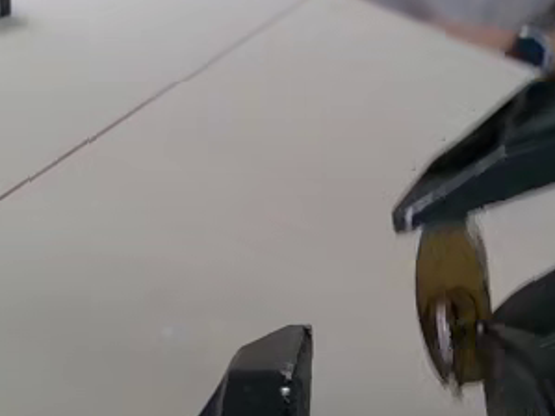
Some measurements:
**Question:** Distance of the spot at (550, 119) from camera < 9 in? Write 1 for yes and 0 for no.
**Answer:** 1

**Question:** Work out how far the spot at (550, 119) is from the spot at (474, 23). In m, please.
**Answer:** 0.699 m

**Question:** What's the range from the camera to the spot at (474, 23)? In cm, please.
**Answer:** 76.8 cm

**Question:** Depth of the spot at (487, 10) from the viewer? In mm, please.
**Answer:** 761 mm

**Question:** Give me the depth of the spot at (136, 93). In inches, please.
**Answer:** 16.0 in

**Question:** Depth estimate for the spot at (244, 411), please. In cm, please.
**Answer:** 7.0 cm

